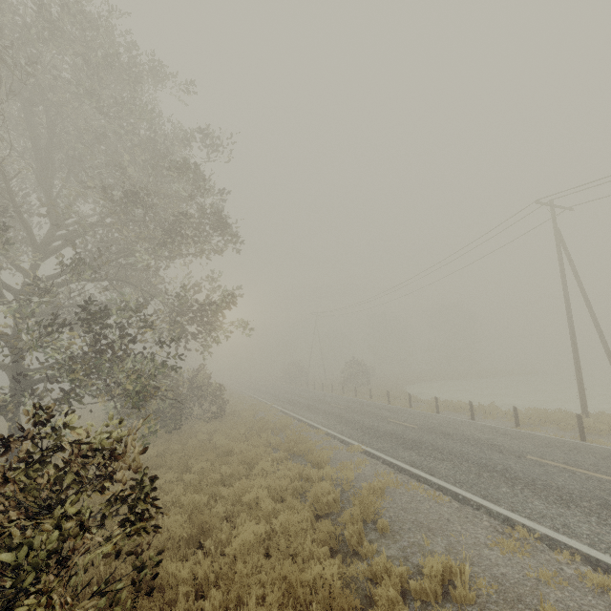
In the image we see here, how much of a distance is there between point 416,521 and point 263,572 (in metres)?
3.62

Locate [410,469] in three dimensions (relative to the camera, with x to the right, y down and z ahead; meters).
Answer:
(3.26, 5.11, 9.53)

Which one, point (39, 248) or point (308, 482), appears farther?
point (39, 248)

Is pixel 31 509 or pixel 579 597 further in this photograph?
pixel 579 597

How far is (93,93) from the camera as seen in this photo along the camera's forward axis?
34.0ft

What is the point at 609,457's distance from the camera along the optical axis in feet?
31.1

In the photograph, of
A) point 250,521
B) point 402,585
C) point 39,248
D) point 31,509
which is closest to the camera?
point 31,509

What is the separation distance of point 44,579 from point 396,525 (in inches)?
242

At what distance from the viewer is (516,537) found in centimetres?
591

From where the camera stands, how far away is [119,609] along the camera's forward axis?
407cm

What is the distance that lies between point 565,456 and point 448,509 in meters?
5.36

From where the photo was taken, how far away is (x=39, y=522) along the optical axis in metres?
3.24

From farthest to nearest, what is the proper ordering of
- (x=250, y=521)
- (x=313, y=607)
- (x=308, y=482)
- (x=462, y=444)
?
(x=462, y=444)
(x=308, y=482)
(x=250, y=521)
(x=313, y=607)

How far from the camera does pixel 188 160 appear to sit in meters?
11.3

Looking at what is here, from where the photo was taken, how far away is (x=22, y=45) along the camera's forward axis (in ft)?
31.3

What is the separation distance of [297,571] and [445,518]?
3933mm

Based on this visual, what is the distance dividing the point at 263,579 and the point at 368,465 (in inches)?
244

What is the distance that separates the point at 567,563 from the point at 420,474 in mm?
4028

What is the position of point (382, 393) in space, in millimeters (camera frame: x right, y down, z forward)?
(6965, 8003, 27688)

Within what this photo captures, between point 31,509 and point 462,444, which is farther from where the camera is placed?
point 462,444
